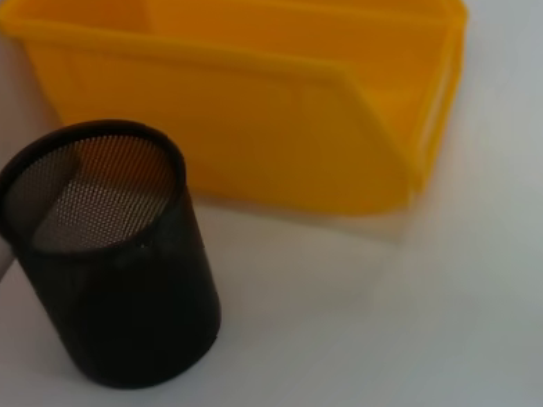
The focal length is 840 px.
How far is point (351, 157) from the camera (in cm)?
42.9
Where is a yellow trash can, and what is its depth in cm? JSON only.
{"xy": [281, 35], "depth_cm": 53.7}
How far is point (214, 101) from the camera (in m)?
0.428
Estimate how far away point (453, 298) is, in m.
0.438
